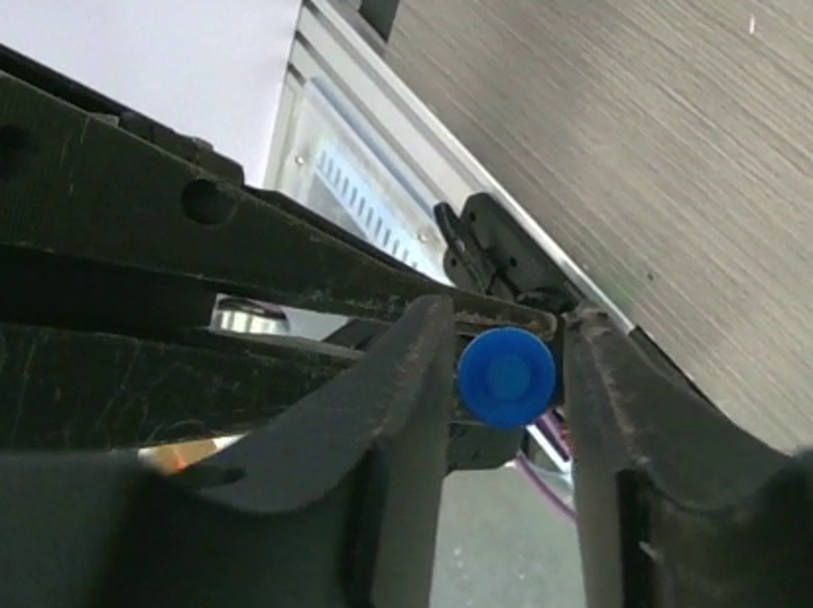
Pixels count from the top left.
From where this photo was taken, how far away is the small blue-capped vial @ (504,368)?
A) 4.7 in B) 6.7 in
A
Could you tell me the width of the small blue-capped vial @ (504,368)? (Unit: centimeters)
1.4 cm
